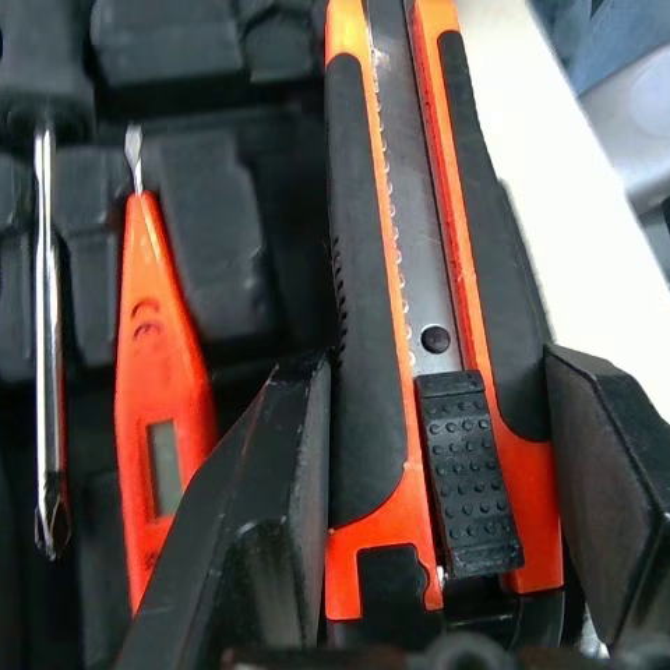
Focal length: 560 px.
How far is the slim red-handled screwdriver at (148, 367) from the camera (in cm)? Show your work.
Real size ≈ 1.7 cm
Edges: (116, 370), (203, 364)
Size in the image = sqrt((203 - 116)^2 + (370 - 364)^2) = 87 px
Depth = focal length * real size / size in the image = 560 * 1.7 / 87 = 10.9 cm
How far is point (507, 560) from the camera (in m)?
0.086
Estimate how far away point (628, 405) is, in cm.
7.4
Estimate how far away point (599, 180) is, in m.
0.161
